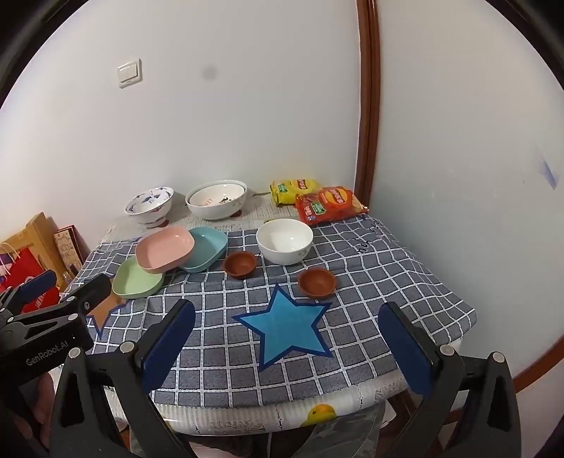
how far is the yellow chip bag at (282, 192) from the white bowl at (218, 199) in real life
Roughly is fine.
Close to 22 centimeters.

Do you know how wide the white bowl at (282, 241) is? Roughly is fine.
I'd estimate 12 centimeters.

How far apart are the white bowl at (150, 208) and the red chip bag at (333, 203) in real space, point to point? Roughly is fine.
Around 62 centimeters, point to point.

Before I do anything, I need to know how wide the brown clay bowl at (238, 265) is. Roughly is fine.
My estimate is 6 centimeters.

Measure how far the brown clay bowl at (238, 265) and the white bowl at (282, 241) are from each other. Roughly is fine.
Approximately 12 centimeters.

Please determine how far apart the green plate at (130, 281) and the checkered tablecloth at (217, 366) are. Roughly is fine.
Best guess: 31 centimeters.

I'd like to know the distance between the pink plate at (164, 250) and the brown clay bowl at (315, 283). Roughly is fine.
Looks like 36 centimeters.

